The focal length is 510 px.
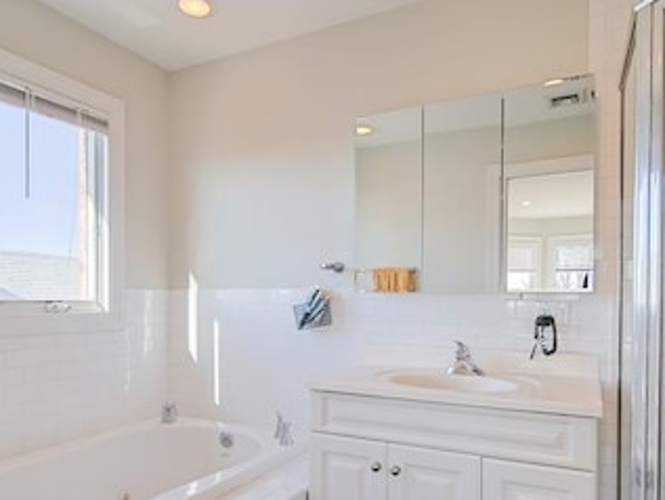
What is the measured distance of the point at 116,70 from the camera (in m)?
2.71

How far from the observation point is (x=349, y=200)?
7.94ft

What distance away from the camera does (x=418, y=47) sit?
2350 millimetres

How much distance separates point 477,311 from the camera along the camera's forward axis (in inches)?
83.0

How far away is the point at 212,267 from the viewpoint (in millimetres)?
2763

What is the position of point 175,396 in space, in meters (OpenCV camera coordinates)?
(-0.89, 0.83, 2.80)

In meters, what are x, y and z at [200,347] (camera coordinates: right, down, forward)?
(-0.72, 0.55, 2.75)

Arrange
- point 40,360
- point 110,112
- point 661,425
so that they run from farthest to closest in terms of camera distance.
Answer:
point 110,112 → point 40,360 → point 661,425

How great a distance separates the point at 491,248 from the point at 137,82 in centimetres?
201

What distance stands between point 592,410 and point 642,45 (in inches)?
45.0

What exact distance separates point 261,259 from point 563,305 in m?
1.42

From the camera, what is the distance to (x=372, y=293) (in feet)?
7.61

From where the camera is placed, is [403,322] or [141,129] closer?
[403,322]

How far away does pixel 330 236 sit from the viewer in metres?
2.45

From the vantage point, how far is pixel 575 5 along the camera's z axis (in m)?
2.08

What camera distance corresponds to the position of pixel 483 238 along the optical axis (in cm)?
210

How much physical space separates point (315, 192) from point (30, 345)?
1442 millimetres

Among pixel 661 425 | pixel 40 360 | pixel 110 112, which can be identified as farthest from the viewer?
pixel 110 112

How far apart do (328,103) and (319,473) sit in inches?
65.3

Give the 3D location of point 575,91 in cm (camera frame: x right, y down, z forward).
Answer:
(91, -57, 200)

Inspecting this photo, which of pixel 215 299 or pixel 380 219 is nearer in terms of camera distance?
pixel 380 219

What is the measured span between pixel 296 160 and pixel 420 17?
82cm
